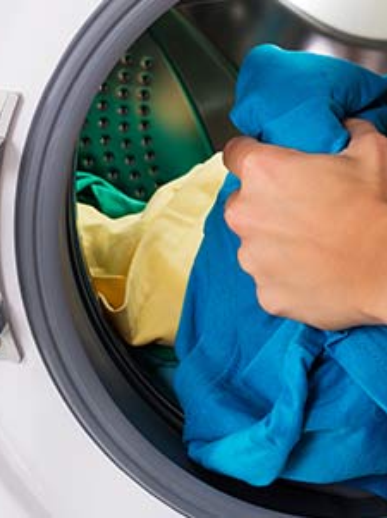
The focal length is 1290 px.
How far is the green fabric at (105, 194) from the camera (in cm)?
125.5
